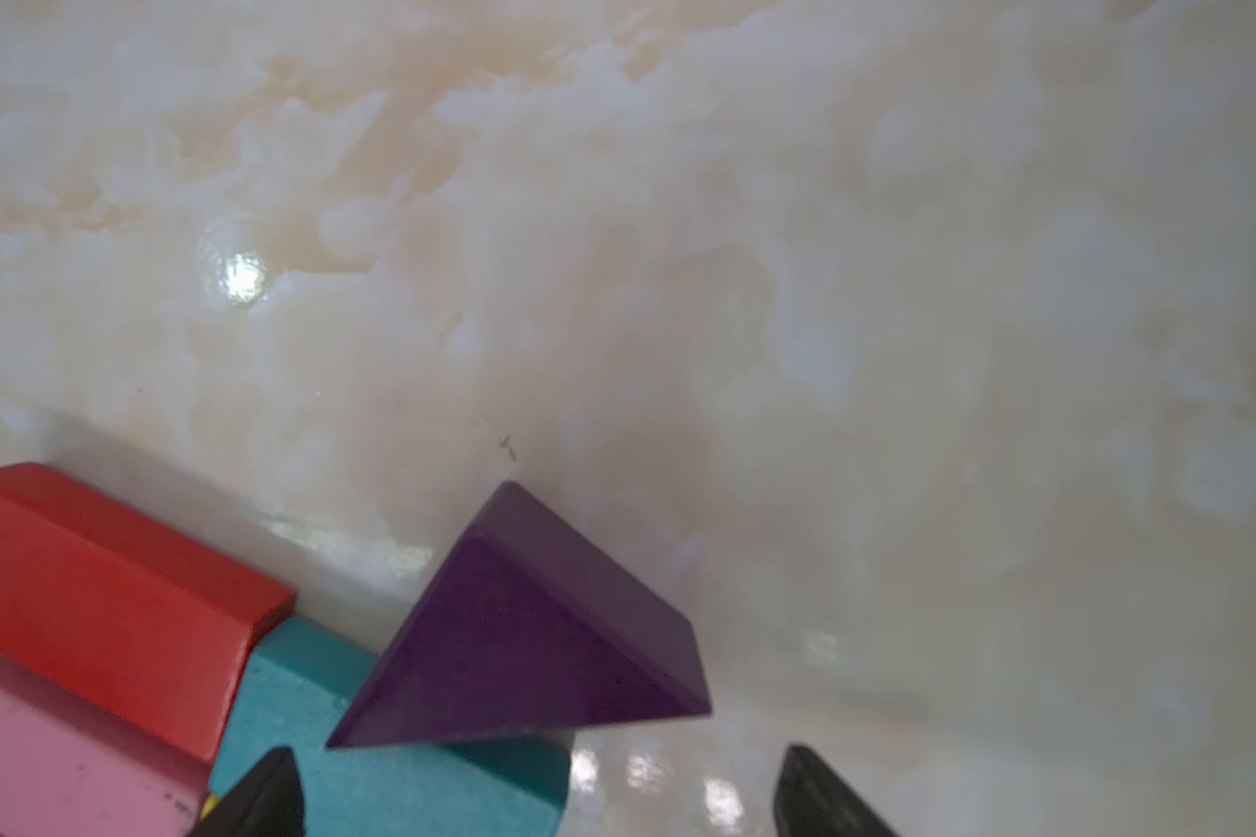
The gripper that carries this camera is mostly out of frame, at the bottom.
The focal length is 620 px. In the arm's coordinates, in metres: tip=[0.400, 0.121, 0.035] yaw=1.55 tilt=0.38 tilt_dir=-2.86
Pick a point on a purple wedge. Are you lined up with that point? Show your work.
Purple wedge: at (526, 636)
Where the gripper would land: (556, 705)
Gap right in the picture ~ -0.001 m
Gap up in the picture ~ 0.025 m
Picture right, in the arm's axes = (cos(yaw), sin(yaw)) = (cos(1.55), sin(1.55)) = (0.021, 1.000)
Picture up, in the arm's axes = (-sin(yaw), cos(yaw)) = (-1.000, 0.021)
Move = gap right * picture right + gap up * picture up = -0.001 * (0.021, 1.000) + 0.025 * (-1.000, 0.021) = (-0.025, 0.000) m
Goal = tip + move = (0.400, 0.121) + (-0.025, 0.000) = (0.375, 0.121) m
Distance to move = sqrt((-0.025)**2 + 0.000**2) = 0.025 m
Lined up (within 0.02 m)? 0.025 >= 0.02, so no
